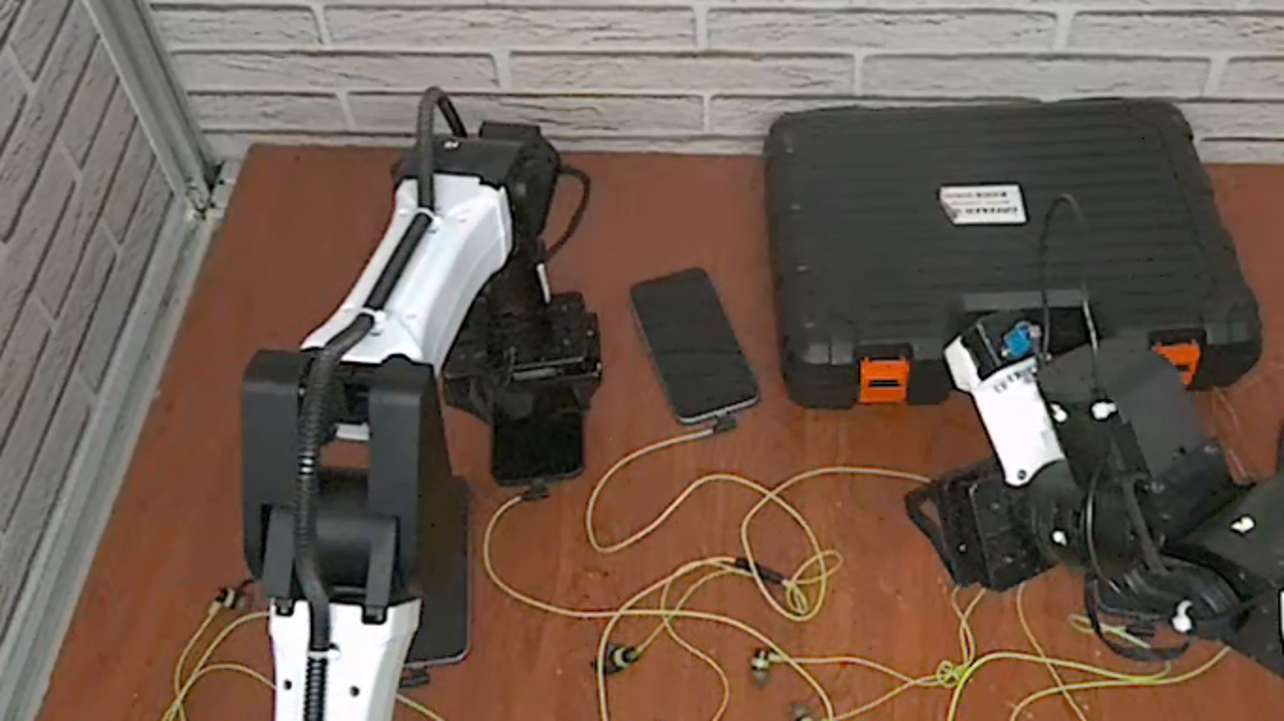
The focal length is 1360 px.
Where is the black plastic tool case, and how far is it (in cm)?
(1107, 219), 111.0 cm
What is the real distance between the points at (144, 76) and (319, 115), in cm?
14.5
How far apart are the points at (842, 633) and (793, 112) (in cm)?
48.5
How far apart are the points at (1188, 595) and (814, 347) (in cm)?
45.5
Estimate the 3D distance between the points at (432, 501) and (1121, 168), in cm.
70.3
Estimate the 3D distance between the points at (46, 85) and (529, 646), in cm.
55.9
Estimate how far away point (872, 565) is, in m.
0.988
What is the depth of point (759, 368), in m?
1.098
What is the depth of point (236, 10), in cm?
113.8
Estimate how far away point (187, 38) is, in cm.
115.9
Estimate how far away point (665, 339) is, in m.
1.109
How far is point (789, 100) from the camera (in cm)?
120.7
